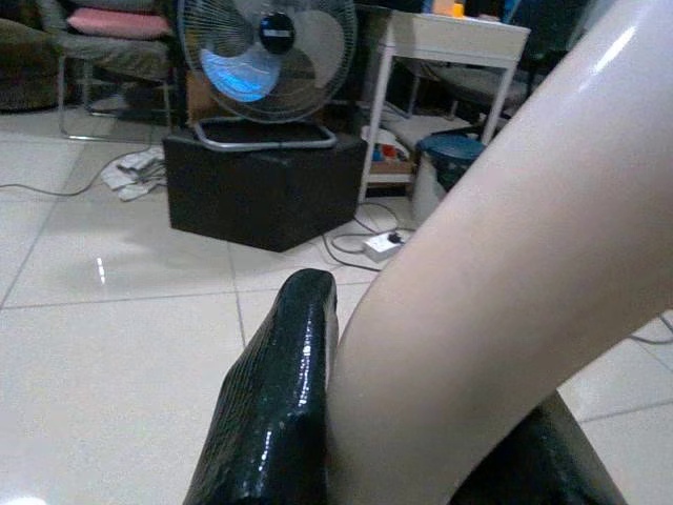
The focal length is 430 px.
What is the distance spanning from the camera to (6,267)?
100.4 centimetres

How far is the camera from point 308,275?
0.312 ft

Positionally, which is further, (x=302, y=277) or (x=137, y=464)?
(x=137, y=464)

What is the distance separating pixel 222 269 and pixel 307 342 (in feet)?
3.527

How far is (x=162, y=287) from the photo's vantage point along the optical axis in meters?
1.013

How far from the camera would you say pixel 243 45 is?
0.992 meters

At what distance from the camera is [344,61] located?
3.556 ft

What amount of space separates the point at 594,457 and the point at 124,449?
32.44 inches

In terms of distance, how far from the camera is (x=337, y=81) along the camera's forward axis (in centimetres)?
110.8

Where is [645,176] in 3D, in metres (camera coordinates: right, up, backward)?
(0.040, 0.009, -0.055)

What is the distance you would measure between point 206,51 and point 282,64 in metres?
0.176

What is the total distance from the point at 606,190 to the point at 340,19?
110.7cm

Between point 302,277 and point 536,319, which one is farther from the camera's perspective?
point 302,277

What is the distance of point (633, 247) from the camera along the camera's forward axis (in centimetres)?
5.8

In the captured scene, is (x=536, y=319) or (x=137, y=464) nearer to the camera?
(x=536, y=319)

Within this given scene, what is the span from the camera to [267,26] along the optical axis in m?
0.955

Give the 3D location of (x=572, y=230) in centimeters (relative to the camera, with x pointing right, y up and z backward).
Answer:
(3.3, 0.2, -5.9)

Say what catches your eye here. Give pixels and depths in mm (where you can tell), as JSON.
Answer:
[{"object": "white power strip", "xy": [381, 245], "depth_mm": 1248}, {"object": "standing fan", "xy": [268, 51], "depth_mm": 984}, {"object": "small white table", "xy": [452, 43]}, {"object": "black box", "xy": [258, 189]}, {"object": "pale tiled floor", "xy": [117, 348]}]
